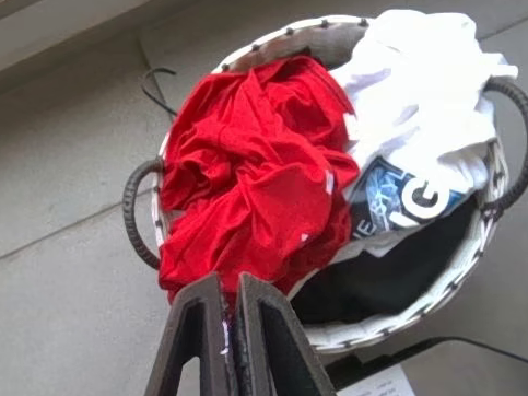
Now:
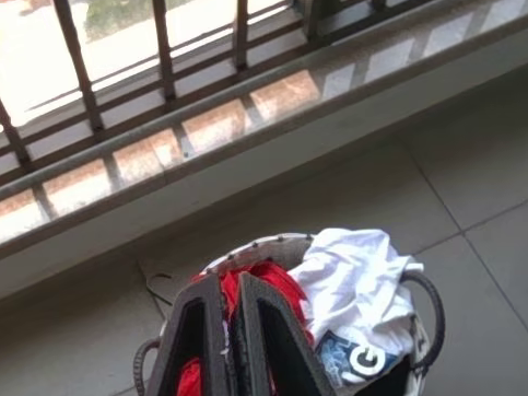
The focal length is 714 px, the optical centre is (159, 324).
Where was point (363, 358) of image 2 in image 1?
[420, 195]
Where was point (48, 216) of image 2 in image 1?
out of view
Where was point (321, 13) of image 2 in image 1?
out of view
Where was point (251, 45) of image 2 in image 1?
out of view
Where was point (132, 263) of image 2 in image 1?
[131, 38]
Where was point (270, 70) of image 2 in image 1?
out of view
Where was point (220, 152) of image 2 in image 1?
out of view
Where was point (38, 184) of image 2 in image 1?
out of view
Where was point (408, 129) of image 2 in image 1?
out of view
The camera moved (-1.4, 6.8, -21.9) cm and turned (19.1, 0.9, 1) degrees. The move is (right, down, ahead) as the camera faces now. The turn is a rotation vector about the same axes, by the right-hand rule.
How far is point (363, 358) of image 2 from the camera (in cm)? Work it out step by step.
In image 1: (420, 195)
Lens distortion: small
Without the rotation = (420, 195) rotated by (-19.1, -0.9, -1) degrees = (406, 431)
Disparity in y = 431 − 358 = 73 px
Pixels from centre = 431 − 324 = 107 px
Depth = (focal length × move down − pixels from centre × move ahead) ÷ disparity = (714 × 6.8 − 107 × (-21.9)) ÷ 73 = (4855.2 − (-2343.3)) ÷ 73 = 7198.5 ÷ 73 = 98.6 cm
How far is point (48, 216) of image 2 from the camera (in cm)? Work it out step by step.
In image 1: out of view, so can't triangulate
Estimated depth ≈ 123.5 cm
